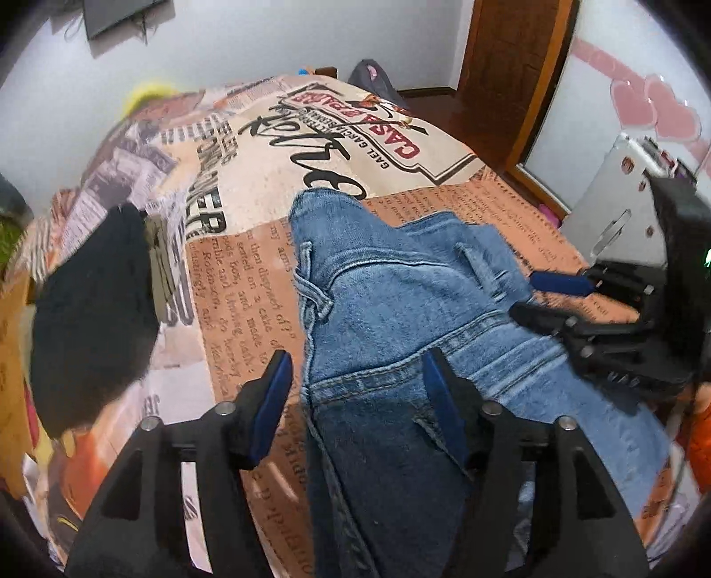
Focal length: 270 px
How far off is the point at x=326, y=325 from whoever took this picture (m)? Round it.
~0.12 m

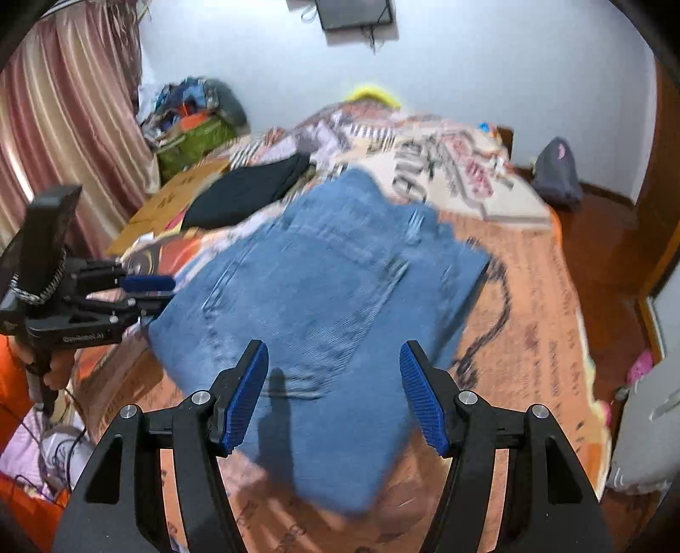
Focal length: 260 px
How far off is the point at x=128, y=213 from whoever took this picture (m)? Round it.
~1.32 m

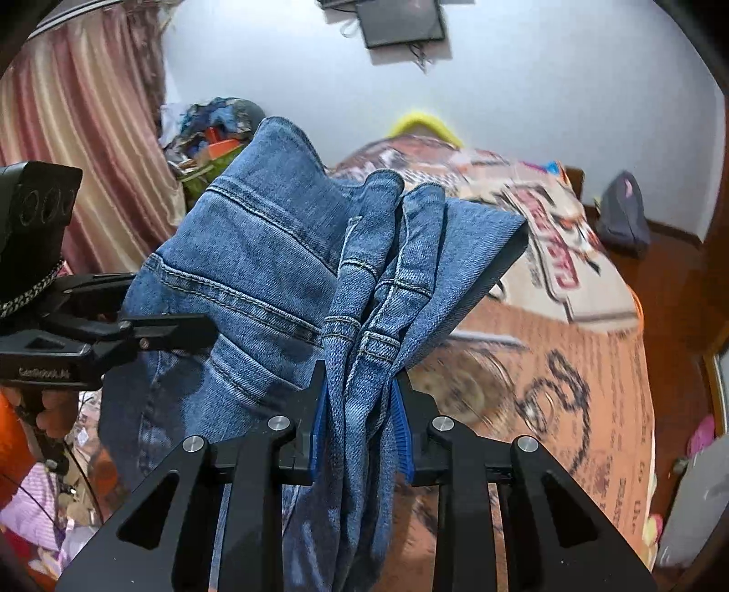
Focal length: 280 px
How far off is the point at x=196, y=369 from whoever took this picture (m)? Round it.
~0.13 m

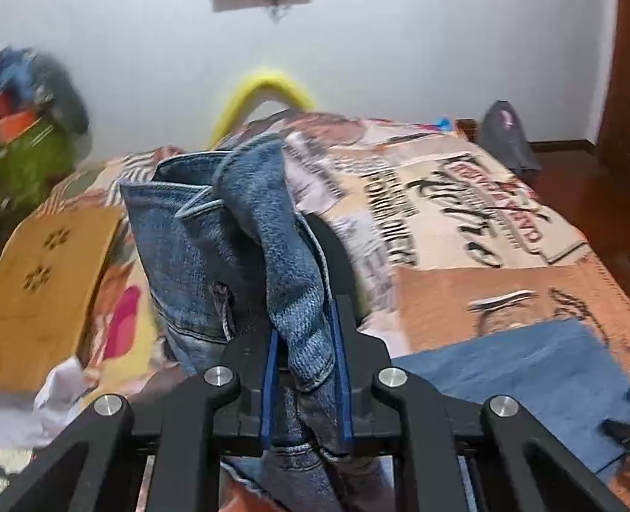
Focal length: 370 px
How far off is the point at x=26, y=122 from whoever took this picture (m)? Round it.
~1.08 m

